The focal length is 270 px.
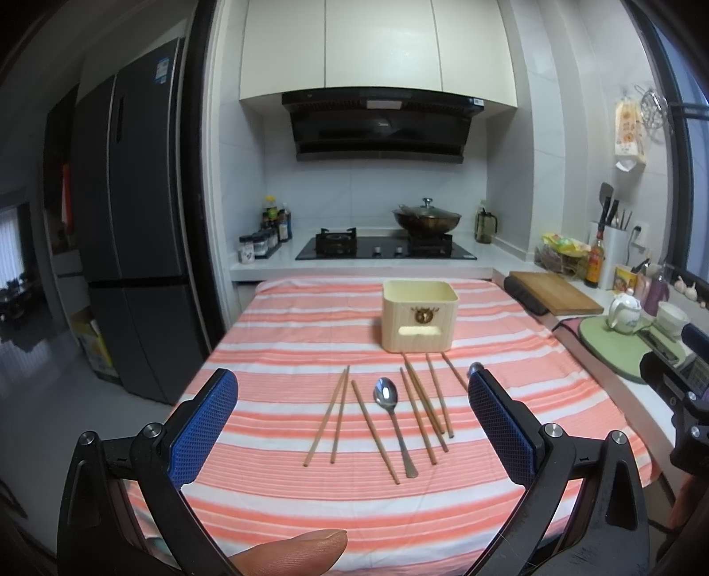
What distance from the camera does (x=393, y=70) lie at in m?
0.85

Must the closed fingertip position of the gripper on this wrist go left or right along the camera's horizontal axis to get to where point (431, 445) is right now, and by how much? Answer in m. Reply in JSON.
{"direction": "right", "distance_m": 0.119}

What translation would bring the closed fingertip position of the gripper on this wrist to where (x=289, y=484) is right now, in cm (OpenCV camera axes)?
(-8.4, 22.0, 16.2)

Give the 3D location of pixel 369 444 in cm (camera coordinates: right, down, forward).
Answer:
(2.5, 22.5, 36.3)

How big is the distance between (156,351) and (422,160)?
1.72 m

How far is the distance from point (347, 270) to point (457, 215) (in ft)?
1.92

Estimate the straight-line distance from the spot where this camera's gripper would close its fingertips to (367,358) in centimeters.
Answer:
45.0

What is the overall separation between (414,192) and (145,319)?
154.1 cm

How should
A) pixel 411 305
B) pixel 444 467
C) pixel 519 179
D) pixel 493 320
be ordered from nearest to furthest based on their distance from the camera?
pixel 444 467
pixel 411 305
pixel 493 320
pixel 519 179

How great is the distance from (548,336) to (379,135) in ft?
3.69

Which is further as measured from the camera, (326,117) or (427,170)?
(427,170)

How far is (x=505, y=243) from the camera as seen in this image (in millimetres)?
1220

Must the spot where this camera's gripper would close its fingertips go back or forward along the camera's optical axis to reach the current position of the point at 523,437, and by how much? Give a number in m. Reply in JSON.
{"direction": "back", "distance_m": 0.067}

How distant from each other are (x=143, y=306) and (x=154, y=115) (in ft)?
2.76

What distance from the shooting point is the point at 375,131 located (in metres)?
1.15

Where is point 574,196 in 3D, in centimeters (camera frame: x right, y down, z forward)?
(96.5, -41.8, 83.9)

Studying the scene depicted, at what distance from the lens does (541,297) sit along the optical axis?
2.115 feet

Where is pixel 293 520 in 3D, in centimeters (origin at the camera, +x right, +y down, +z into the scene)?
(-7.2, 27.6, 24.2)

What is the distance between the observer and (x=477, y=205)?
4.667 ft

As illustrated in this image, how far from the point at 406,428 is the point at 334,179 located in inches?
52.01

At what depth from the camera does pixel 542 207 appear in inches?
36.99

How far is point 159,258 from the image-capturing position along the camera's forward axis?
3.003 ft

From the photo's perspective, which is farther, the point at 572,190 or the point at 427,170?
the point at 427,170

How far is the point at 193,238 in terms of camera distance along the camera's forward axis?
2.850 ft

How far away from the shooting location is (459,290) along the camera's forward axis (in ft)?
2.92

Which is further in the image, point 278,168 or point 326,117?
point 278,168

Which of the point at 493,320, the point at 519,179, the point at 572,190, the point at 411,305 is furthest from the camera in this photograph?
the point at 519,179
